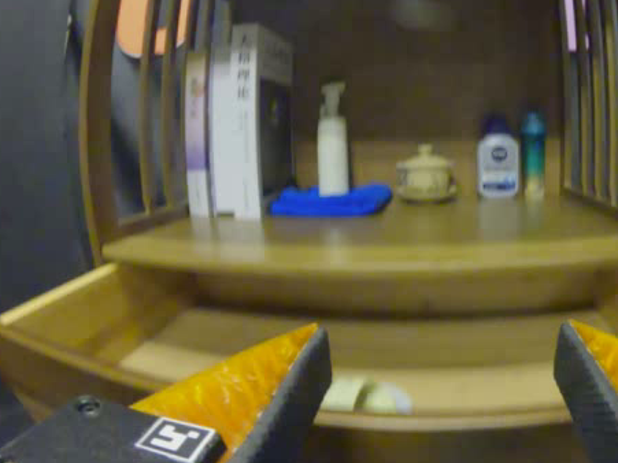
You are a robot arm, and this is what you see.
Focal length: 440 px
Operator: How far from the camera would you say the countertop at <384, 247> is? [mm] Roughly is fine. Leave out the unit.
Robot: 413
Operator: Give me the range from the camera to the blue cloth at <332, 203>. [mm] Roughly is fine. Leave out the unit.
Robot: 555
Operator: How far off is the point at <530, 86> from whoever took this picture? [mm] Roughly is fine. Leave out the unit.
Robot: 573
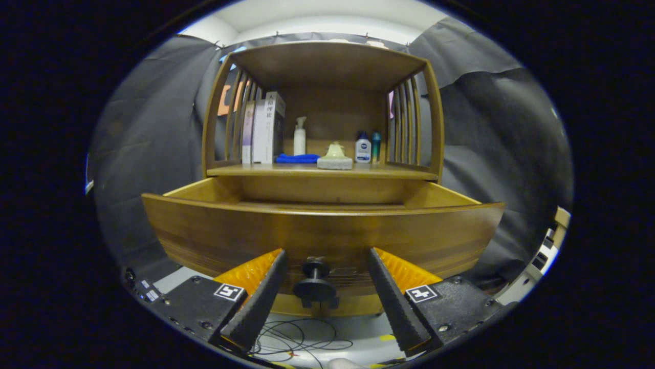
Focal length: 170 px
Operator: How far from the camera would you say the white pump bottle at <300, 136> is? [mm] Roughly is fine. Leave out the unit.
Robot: 587
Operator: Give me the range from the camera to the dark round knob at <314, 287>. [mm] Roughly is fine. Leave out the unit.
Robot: 104
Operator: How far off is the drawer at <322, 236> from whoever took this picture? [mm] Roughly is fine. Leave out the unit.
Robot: 138
